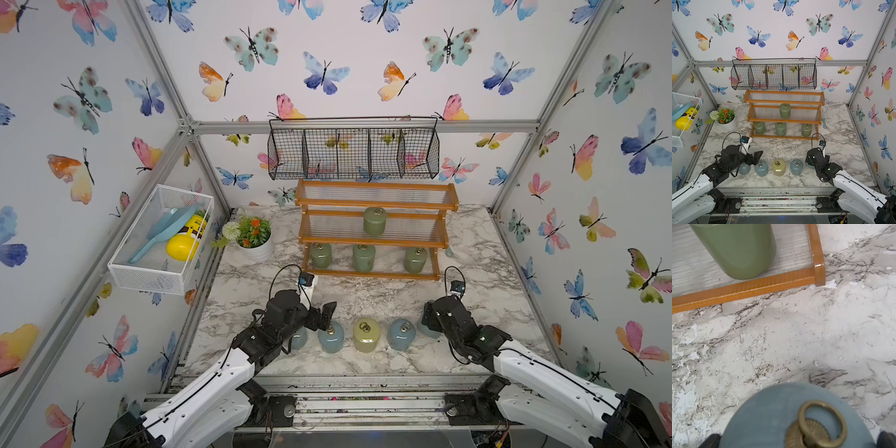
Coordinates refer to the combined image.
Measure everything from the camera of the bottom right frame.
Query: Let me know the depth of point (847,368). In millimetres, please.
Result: Around 183 mm.
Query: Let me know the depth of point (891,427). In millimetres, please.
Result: Around 157 mm.
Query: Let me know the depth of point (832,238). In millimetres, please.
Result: Around 248 mm.
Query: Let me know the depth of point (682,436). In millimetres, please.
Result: Around 195 mm.
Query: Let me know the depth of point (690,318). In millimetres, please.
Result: Around 249 mm.
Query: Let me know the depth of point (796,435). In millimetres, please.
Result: Around 75 mm.
